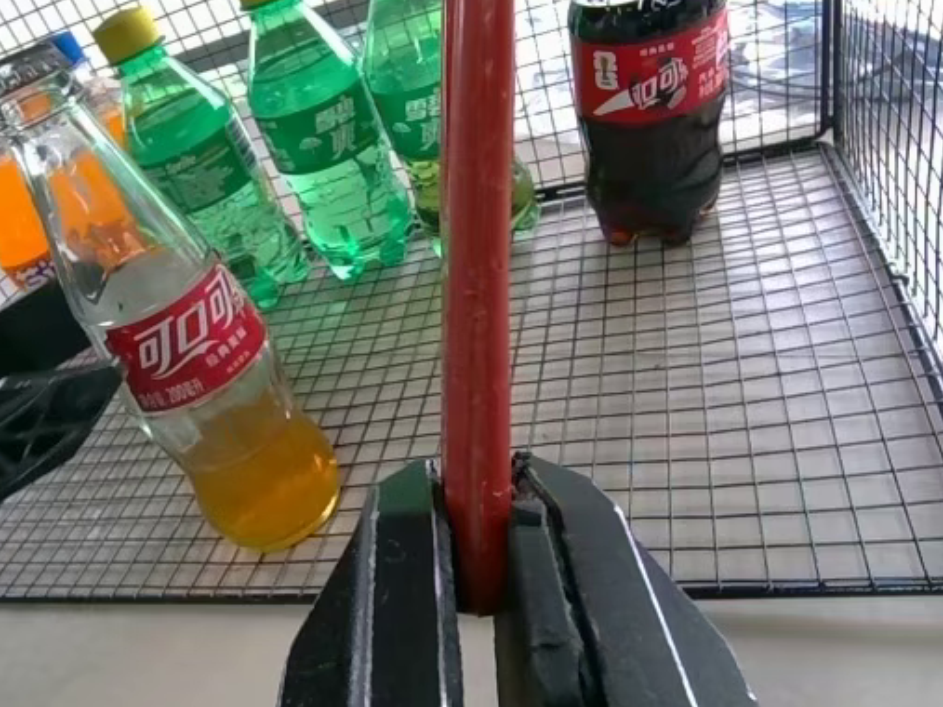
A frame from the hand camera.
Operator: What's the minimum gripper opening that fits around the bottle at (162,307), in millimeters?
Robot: 47 mm.
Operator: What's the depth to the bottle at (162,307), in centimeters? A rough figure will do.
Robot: 23 cm.
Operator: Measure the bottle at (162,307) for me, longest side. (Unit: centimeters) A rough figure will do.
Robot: 18 cm.
